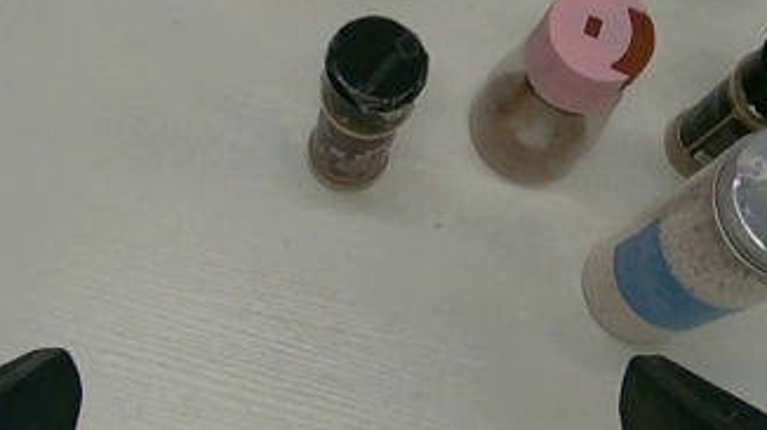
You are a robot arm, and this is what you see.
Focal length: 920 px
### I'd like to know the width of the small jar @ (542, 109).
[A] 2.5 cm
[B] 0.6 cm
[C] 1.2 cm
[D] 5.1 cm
D

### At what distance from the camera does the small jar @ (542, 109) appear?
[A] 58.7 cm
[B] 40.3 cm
B

